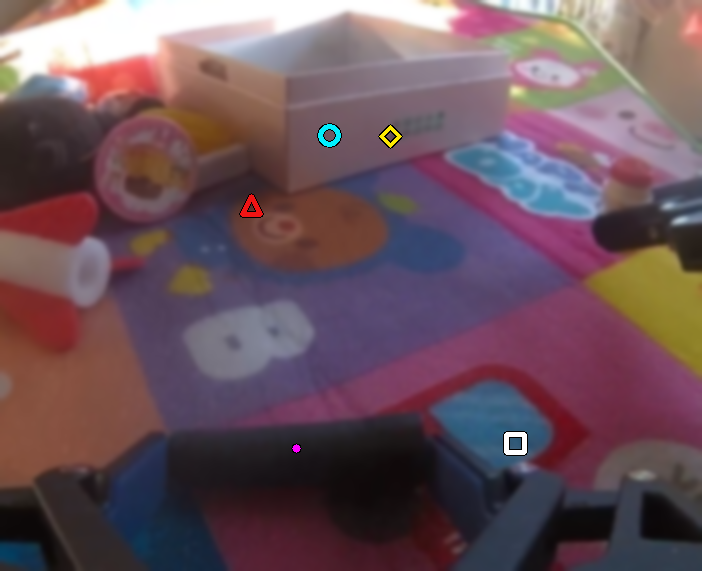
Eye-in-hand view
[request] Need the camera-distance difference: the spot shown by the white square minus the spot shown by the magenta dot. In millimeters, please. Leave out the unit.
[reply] 31
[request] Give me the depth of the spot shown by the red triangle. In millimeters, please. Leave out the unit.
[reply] 287
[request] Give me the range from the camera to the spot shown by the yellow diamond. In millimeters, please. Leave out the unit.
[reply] 320
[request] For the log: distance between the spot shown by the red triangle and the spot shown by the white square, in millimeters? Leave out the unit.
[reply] 186
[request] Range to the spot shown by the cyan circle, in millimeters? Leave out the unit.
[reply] 293
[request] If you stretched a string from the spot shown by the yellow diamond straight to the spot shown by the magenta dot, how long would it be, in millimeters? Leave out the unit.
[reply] 229
